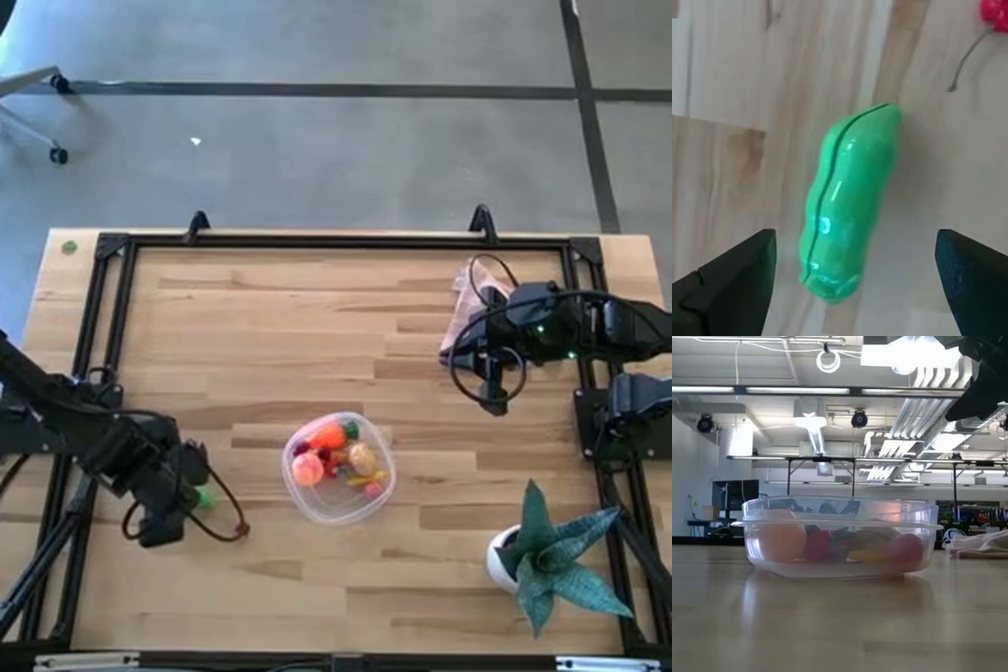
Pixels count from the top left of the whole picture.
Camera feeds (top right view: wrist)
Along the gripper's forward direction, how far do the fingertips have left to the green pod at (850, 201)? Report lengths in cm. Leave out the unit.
2.7
